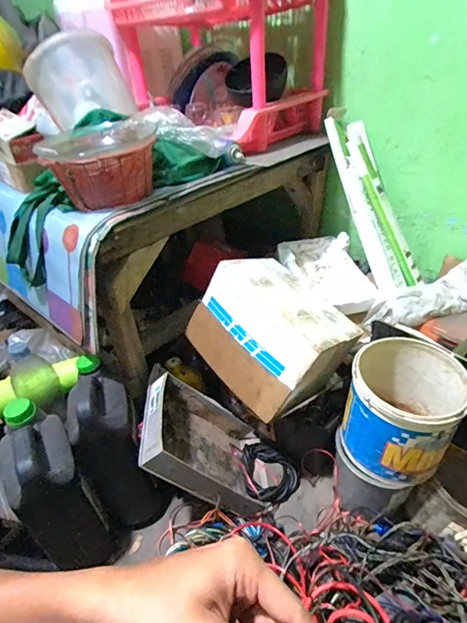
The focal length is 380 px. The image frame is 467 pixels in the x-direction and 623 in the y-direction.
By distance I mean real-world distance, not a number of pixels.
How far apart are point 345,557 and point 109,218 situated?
69.6cm

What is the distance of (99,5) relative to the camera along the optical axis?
0.966 meters

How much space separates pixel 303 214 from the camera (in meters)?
1.118

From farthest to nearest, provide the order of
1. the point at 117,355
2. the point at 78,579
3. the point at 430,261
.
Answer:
the point at 430,261 → the point at 117,355 → the point at 78,579

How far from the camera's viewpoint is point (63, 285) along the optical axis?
71.3 cm

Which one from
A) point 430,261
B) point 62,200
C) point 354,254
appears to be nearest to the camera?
point 62,200

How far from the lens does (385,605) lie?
1.865 feet

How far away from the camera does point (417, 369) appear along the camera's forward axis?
2.359ft

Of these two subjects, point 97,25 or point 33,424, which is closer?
point 33,424

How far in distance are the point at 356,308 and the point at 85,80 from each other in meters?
0.827

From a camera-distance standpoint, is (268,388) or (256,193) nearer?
(268,388)

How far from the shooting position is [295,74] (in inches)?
40.33

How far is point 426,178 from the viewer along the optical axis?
92.0cm

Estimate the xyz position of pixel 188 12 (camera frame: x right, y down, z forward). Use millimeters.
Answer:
(-93, -623, 790)

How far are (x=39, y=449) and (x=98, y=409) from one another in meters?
0.112

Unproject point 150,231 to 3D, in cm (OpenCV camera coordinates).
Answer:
(-15.1, -14.6, 69.2)

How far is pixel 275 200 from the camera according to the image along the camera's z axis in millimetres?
1092

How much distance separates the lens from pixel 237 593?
225 millimetres

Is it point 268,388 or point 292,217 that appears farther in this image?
point 292,217

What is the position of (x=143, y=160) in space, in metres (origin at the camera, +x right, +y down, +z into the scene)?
(-0.154, -0.260, 0.649)

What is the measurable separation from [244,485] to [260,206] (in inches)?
28.87

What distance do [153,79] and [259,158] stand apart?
50.7 centimetres

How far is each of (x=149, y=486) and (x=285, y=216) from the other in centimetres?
80.5
